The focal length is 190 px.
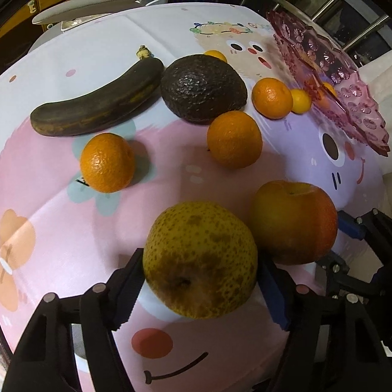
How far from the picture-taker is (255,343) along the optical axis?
13.3cm

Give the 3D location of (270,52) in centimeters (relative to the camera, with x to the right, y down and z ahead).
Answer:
(12.0, -23.8, 22.0)

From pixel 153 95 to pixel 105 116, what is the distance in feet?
0.178

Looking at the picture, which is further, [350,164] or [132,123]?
[350,164]

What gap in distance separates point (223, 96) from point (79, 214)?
0.458 feet

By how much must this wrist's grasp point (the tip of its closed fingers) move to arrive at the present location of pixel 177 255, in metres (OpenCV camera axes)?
(-0.010, -0.014, -0.048)

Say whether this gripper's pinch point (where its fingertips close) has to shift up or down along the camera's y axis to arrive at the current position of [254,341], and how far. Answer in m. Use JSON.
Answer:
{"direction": "down", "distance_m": 0.100}

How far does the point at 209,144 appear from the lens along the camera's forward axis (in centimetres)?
13.4

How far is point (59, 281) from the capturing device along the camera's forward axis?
105mm

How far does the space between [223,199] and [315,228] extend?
77 mm

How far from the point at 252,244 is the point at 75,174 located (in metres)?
0.136

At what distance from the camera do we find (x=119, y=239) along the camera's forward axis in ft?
0.409

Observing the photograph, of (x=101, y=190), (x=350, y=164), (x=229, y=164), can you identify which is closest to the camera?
(x=101, y=190)

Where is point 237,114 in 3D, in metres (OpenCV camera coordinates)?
(0.030, -0.059, 0.124)

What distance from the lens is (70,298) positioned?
66 mm

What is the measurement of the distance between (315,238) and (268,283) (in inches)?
1.60

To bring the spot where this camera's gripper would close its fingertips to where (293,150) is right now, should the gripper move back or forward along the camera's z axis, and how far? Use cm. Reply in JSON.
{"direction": "forward", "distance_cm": 5.3}

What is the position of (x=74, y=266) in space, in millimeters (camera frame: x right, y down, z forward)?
(-92, 52, 111)

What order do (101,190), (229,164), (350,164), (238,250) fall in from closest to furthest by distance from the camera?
(238,250), (101,190), (229,164), (350,164)

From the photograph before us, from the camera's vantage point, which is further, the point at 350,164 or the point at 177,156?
the point at 350,164

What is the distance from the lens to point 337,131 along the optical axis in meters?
0.222

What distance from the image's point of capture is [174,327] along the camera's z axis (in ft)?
0.396

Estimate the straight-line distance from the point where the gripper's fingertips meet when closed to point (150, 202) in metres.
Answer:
0.051

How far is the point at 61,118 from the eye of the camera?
4.12 inches

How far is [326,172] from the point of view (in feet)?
0.631

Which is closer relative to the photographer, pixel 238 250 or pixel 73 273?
pixel 238 250

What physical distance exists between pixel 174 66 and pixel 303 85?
16.1 centimetres
